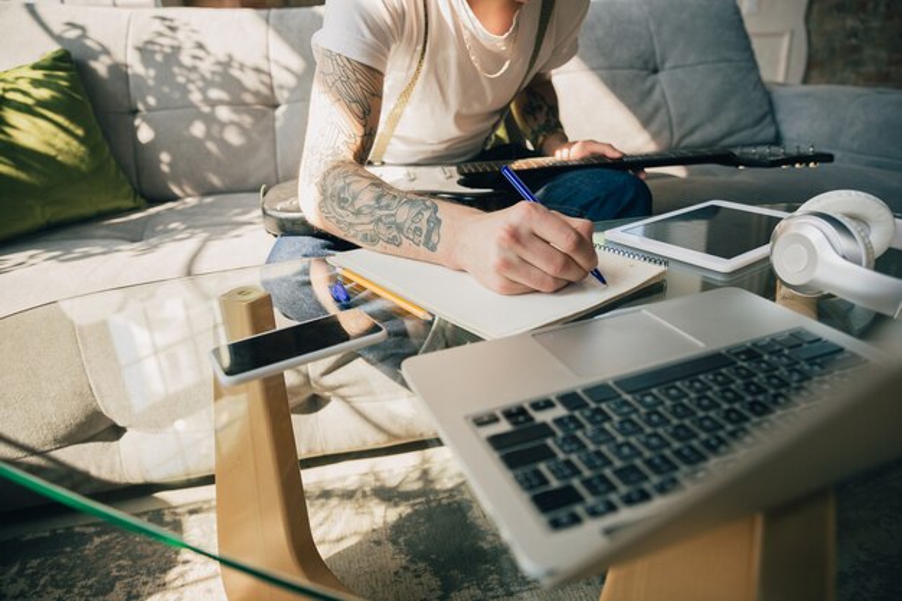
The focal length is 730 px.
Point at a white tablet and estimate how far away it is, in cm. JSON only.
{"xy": [705, 234], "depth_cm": 76.8}
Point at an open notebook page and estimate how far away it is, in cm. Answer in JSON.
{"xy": [490, 304], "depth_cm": 60.5}
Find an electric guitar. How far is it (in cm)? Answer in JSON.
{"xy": [499, 189], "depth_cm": 103.8}
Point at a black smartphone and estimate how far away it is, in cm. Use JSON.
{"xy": [294, 346], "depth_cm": 57.4}
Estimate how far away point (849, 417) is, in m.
0.317
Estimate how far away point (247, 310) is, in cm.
66.3
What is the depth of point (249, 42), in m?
1.465
